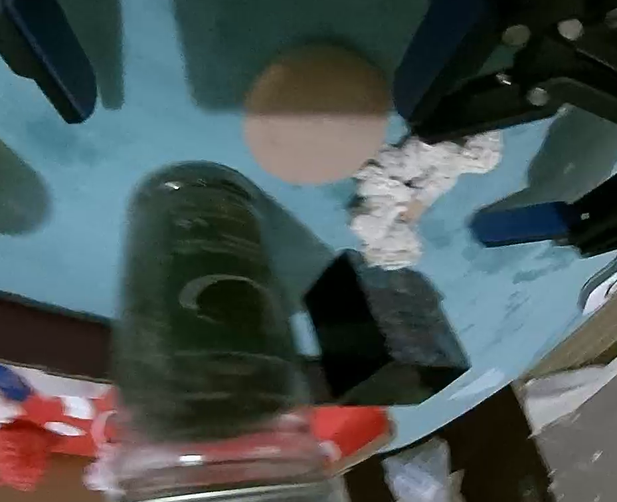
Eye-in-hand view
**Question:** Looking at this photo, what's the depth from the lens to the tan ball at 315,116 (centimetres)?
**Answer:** Close to 13.5 cm.

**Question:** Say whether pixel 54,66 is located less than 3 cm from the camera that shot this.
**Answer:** No.

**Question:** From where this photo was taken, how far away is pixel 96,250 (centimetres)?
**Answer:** Roughly 16.1 cm.

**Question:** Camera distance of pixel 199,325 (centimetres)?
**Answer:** About 9.6 cm.

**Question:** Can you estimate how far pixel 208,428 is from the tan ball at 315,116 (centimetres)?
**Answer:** That's roughly 10.4 cm.

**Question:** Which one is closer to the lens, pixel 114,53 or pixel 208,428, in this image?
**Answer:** pixel 208,428

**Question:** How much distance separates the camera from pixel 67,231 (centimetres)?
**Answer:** Roughly 14.8 cm.

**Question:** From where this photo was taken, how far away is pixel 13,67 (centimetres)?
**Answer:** Pixel 13,67 sits about 6.5 cm away.

